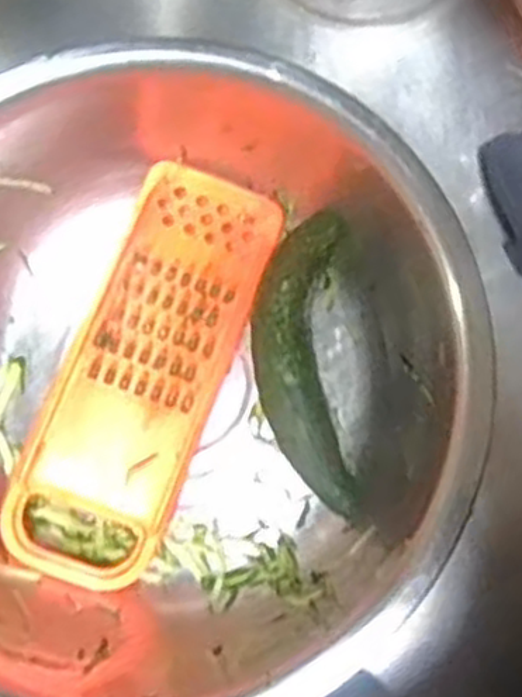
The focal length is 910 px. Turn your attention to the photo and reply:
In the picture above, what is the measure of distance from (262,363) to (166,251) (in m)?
0.09

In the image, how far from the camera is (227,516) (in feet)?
1.85

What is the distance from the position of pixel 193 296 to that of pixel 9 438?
0.14 meters

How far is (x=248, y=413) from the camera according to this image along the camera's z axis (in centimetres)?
56.9

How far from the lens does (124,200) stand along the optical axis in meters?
0.57

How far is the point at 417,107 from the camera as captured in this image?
0.58m

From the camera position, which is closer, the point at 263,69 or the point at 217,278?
the point at 263,69

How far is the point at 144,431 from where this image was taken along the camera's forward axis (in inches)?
20.96

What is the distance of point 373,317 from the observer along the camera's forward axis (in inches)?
21.34

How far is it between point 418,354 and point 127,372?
0.545 feet

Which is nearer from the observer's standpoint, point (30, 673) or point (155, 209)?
point (30, 673)

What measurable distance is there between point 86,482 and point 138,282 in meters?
0.11

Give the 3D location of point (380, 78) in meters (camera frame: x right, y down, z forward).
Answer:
(0.079, -0.179, 0.580)

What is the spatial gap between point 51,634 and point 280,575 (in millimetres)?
123

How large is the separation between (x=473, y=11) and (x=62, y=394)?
1.165 ft

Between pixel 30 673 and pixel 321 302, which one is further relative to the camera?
pixel 321 302

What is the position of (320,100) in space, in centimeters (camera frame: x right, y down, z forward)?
(3.0, -12.8, 45.4)

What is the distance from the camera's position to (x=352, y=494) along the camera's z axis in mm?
523

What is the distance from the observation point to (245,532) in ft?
1.84

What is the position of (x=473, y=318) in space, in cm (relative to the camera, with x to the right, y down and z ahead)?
(10.4, -1.5, 44.1)

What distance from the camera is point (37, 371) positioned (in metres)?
0.57
